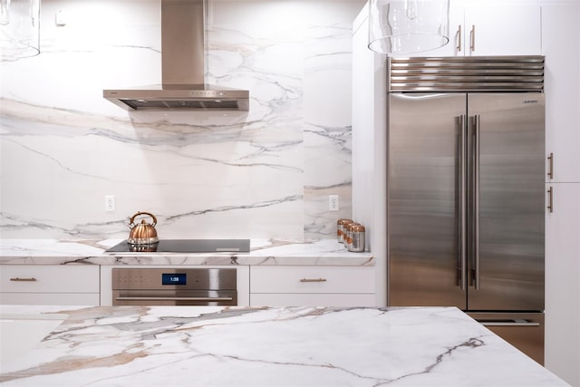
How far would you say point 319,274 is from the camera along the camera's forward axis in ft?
8.61

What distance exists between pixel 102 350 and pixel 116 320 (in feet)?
0.72

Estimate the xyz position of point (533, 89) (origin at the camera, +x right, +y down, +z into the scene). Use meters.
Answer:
(1.38, -0.59, 2.67)

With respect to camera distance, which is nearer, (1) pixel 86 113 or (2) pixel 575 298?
(2) pixel 575 298

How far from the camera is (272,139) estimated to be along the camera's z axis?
3.26m

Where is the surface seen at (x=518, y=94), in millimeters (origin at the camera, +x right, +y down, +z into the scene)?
(1290, -557, 2648)

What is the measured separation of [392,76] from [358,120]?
48 centimetres

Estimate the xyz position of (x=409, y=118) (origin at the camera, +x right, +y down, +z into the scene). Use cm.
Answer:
(67, -42, 262)

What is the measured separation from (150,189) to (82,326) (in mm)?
2136

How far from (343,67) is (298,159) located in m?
0.71

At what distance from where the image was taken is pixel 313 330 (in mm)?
1175

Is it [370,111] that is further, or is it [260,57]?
[260,57]

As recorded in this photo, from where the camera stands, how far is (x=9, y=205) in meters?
3.24

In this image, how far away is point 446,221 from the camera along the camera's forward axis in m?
2.64

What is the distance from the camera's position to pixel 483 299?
2.65 m

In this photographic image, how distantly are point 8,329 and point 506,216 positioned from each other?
2433 mm

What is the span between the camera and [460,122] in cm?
262

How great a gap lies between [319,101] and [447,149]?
3.25 ft

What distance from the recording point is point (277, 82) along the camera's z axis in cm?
324

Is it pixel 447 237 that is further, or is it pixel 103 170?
pixel 103 170

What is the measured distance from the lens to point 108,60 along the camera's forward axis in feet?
10.6
